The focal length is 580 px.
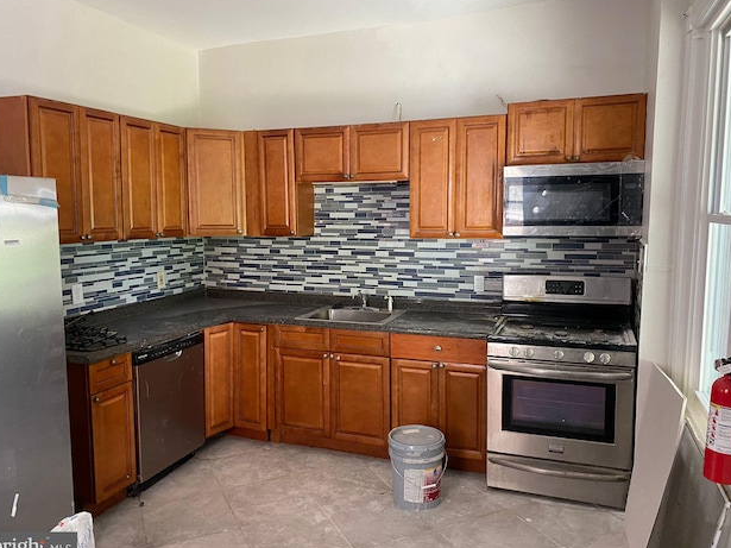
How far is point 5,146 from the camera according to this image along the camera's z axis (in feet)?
9.51

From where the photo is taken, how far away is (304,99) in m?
4.29

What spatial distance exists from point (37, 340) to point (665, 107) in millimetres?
2935

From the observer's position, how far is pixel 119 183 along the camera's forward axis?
340cm

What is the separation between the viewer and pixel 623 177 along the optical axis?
3127 mm

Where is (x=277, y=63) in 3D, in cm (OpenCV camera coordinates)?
(-66, -158, 435)

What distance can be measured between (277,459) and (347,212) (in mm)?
1766

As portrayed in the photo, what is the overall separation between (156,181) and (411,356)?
1957mm

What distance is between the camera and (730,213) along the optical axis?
2038 mm

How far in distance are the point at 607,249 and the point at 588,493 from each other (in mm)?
1450

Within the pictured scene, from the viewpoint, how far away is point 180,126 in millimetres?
4266

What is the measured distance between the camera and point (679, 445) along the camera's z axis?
83.4 inches

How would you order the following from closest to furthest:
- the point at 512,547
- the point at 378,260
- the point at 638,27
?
the point at 512,547 → the point at 638,27 → the point at 378,260

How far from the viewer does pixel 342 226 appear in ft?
13.9

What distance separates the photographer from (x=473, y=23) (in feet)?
12.4

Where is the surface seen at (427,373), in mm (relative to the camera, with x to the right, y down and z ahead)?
(372, 601, 3490)

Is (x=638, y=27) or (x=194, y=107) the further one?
(x=194, y=107)

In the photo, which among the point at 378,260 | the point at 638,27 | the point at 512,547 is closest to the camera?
the point at 512,547

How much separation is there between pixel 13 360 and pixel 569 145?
2947 mm

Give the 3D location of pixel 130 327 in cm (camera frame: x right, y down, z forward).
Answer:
(-144, 33, 354)

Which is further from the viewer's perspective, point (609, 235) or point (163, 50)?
point (163, 50)

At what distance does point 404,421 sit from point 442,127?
183cm

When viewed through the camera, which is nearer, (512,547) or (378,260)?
(512,547)
